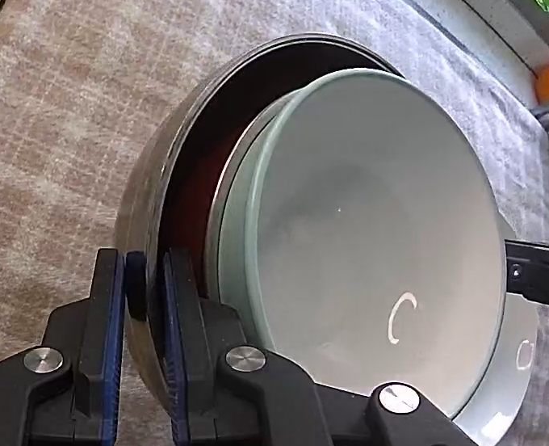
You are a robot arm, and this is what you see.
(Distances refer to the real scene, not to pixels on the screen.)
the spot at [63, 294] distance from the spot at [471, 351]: 6.9 in
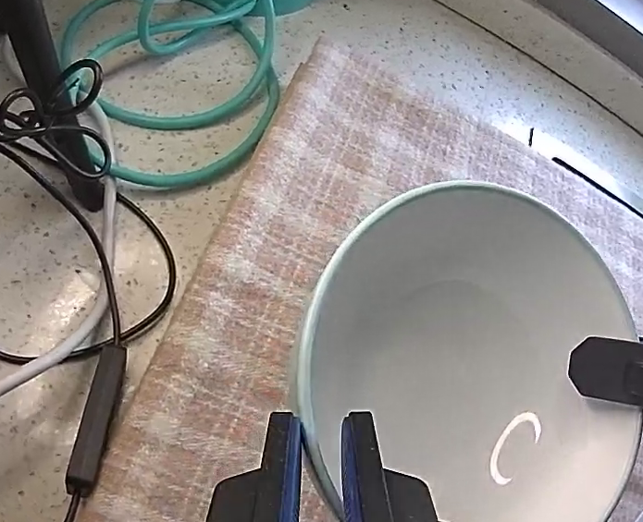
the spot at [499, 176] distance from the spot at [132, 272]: 9.0 in
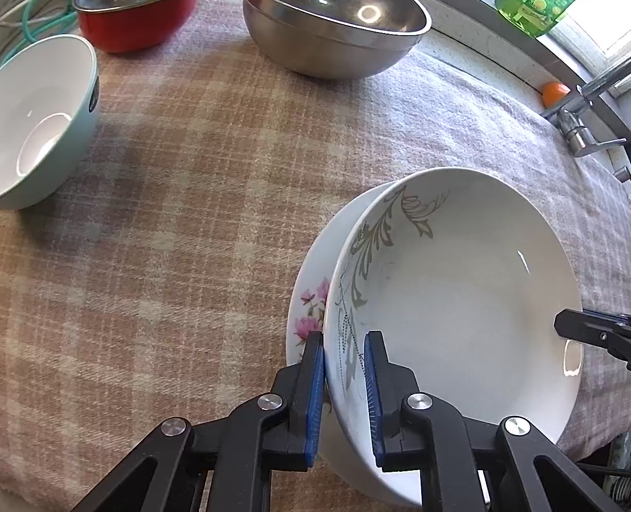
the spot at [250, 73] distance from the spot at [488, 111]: 9.7 in
